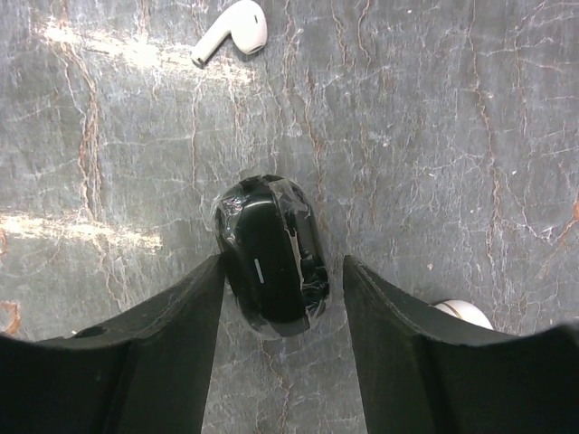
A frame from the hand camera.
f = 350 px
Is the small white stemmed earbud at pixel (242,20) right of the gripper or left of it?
Left, that's it.
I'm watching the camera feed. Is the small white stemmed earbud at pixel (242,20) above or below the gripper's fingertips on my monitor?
The small white stemmed earbud at pixel (242,20) appears above the gripper's fingertips in the photo.
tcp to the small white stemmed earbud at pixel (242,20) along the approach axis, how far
Looks like 6 cm.
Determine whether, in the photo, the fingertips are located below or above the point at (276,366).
The fingertips appear above the point at (276,366) in the photo.
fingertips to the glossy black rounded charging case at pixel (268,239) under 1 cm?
no
